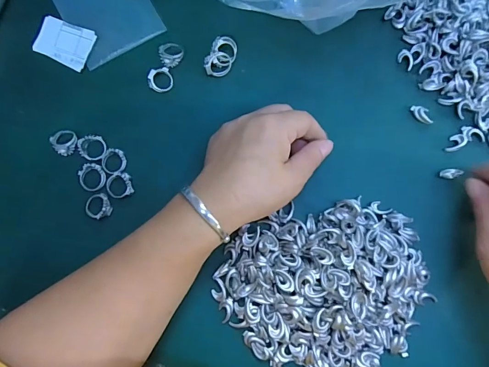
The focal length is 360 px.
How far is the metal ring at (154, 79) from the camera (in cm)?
32.0
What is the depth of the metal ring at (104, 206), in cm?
30.6
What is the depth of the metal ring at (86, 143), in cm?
31.2
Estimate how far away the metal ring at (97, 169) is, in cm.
30.6
